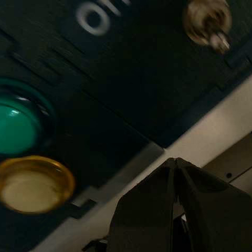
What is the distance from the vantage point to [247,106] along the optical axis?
200 millimetres

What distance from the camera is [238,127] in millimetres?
213

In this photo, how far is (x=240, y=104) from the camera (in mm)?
198

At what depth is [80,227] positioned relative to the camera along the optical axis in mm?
274

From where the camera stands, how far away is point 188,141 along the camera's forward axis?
8.58 inches

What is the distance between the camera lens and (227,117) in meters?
0.205
